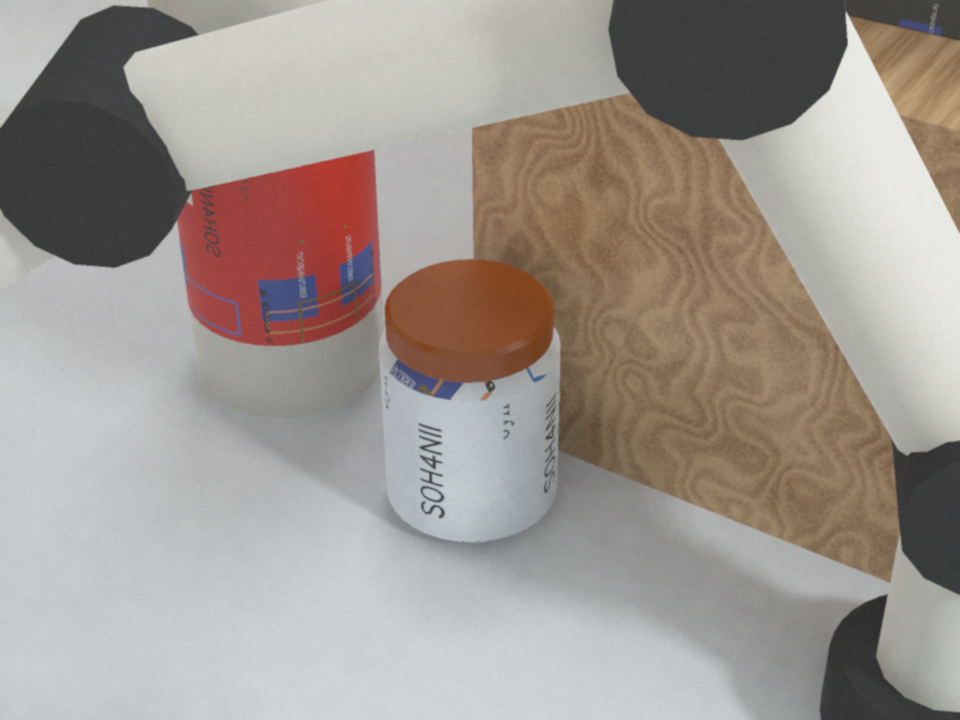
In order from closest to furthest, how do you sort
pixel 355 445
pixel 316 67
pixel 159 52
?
pixel 316 67, pixel 159 52, pixel 355 445

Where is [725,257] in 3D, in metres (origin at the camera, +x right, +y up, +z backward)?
(0.092, 0.038, -0.635)

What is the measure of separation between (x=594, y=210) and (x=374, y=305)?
0.463 ft

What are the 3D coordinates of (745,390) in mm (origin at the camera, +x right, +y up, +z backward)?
(104, -12, -663)

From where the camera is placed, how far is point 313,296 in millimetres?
725

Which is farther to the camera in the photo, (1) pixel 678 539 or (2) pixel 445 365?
(1) pixel 678 539

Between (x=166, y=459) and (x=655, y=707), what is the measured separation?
9.70 inches

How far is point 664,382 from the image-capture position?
685 mm

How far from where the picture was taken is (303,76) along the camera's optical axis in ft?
1.60

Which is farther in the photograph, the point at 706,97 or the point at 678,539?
the point at 678,539

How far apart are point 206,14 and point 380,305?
175 mm

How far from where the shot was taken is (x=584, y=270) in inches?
26.66

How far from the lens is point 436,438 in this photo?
0.66 meters

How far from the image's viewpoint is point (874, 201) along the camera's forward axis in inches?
18.28

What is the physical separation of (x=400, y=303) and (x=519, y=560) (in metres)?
0.12

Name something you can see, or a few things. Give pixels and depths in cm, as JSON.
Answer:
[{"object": "jar", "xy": [470, 400], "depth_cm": 64.2}]

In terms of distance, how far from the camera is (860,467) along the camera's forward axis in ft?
2.14

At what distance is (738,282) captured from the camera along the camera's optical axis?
0.64m
